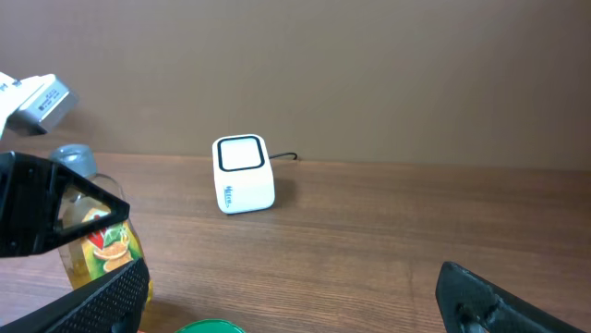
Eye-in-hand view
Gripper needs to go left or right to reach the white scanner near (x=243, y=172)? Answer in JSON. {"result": "left"}
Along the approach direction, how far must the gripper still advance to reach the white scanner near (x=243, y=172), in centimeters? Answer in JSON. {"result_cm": 34.9}
